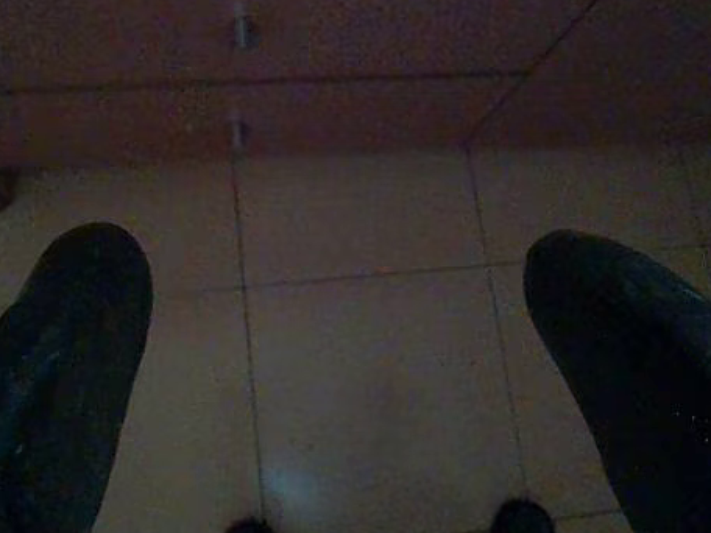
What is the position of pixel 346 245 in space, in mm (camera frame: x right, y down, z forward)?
(-11, -25, 738)

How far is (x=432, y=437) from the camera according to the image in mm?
712

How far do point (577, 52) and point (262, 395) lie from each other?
0.462 m

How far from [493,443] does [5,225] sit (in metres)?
0.598

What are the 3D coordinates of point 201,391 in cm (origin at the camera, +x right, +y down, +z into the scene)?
(-16.8, 13.6, 68.9)

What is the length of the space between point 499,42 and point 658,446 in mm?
489

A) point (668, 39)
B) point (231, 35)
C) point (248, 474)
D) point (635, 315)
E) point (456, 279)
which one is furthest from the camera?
point (456, 279)

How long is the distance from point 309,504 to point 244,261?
272 millimetres

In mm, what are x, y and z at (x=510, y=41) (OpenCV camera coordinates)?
(125, -182, 512)

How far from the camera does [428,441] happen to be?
710 millimetres

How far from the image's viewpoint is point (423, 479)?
70.2 cm

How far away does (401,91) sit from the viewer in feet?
1.932

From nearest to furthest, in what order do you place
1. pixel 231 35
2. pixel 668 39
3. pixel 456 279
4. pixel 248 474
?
1. pixel 231 35
2. pixel 668 39
3. pixel 248 474
4. pixel 456 279

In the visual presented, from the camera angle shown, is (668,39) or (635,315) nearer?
(635,315)

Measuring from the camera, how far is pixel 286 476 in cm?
68.2

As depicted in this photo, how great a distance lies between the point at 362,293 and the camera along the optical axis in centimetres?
73.2

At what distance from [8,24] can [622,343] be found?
1.422 feet

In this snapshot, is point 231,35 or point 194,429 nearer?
point 231,35

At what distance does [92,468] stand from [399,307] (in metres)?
0.665

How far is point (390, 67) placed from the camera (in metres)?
0.533

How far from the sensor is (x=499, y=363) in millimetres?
741

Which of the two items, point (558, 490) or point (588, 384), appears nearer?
point (588, 384)

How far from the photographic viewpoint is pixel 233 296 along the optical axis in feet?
2.327
